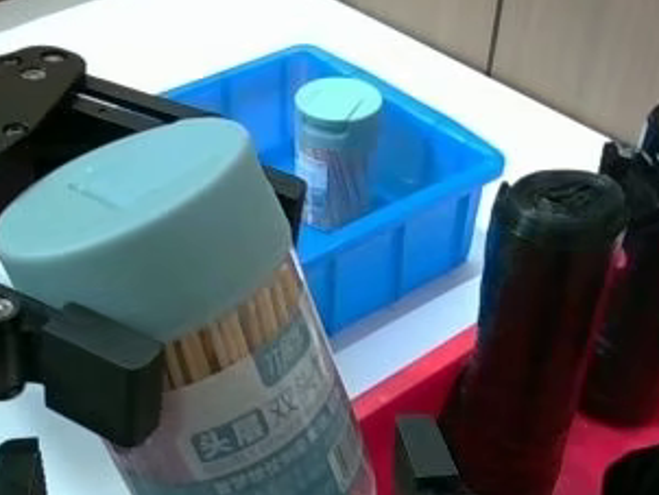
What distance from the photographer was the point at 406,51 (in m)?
0.712

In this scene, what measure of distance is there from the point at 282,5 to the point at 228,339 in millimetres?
674

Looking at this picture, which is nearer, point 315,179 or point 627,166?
point 627,166

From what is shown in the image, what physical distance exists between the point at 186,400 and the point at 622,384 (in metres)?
0.314

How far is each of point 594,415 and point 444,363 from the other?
0.107 m

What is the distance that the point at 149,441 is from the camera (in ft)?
0.482

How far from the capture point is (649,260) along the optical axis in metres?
0.372

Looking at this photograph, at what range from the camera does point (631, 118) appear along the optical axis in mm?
610

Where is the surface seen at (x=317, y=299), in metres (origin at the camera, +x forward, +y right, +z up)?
(0.437, -0.007, -0.026)

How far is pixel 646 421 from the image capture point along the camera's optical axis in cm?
43.0

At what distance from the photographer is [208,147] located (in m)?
0.146

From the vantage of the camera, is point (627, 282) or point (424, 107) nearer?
point (627, 282)

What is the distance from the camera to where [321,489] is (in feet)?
0.530

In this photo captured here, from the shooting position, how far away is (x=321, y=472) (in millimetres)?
161

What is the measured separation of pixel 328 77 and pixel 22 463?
17.31 inches

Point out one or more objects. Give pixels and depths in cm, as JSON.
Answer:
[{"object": "tub", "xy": [225, 380], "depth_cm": 14.3}]

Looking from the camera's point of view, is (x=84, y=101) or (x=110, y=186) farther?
(x=84, y=101)

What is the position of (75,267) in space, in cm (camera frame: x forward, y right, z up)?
(13.0, -3.9, -0.3)
